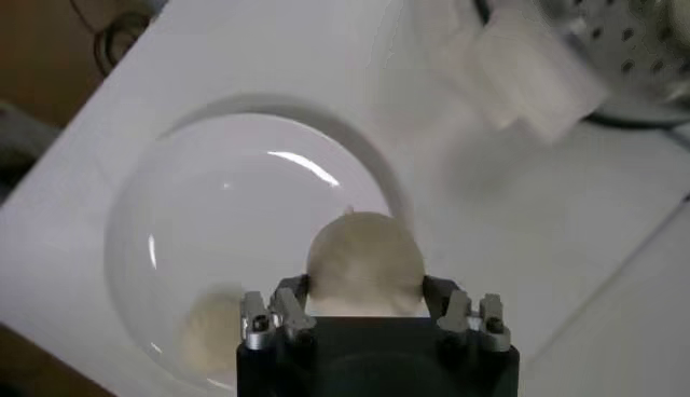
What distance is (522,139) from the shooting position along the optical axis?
16.14 inches

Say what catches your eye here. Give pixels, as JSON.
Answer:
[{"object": "held baozi", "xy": [366, 263]}]

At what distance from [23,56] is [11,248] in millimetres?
857

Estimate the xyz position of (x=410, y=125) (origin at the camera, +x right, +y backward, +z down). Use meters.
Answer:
(0.069, -0.396, -0.083)

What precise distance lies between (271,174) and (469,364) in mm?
294

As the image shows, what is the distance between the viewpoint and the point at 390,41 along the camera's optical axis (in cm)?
38.0

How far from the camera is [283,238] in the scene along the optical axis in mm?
402

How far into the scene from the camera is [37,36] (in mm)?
924

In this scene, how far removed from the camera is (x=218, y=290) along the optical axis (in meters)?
0.406

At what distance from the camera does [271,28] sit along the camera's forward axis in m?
0.368

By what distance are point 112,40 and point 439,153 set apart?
98.1cm

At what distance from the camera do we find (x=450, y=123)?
1.310ft

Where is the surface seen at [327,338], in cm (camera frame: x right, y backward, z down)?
(-0.9, -15.3, 6.0)

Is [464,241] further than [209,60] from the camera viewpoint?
Yes

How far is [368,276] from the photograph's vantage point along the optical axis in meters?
0.221

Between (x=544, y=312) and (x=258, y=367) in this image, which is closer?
(x=258, y=367)

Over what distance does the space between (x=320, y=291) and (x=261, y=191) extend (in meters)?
0.192
